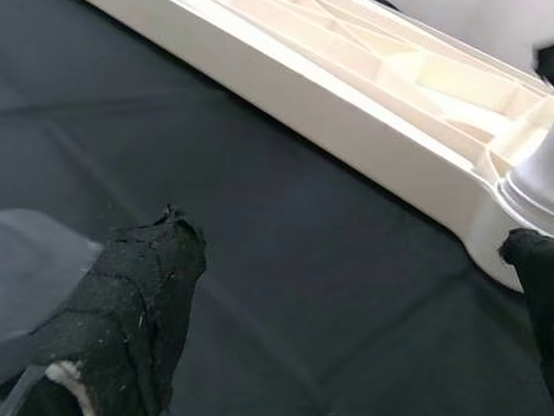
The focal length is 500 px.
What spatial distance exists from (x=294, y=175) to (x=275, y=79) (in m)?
0.068

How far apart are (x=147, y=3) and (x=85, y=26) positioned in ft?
0.135

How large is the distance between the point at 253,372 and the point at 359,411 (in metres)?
0.032

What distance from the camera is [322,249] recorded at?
20.3cm

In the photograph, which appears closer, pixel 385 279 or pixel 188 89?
pixel 385 279

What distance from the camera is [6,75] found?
0.249 m

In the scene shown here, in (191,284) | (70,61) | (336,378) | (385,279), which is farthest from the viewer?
(70,61)

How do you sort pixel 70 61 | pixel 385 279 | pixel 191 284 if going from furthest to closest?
1. pixel 70 61
2. pixel 385 279
3. pixel 191 284

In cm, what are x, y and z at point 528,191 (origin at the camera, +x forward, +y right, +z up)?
(21.1, 11.1, 0.7)

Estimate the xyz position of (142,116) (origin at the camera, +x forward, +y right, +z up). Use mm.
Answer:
(253, -65, 45)

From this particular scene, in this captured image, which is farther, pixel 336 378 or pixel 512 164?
pixel 512 164

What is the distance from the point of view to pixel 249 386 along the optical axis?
0.142 metres

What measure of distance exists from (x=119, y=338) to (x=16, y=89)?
21.2 centimetres

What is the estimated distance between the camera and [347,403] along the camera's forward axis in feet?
0.478

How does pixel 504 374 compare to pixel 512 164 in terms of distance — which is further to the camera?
pixel 512 164

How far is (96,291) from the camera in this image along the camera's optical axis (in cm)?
7.1

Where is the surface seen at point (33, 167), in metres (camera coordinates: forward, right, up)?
(0.198, -0.090, 0.016)

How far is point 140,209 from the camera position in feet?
0.637

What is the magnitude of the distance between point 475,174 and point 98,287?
200mm

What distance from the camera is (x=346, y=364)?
157 millimetres

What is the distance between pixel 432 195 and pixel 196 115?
12.9 cm

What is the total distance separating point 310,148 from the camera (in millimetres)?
272

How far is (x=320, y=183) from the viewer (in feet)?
0.803
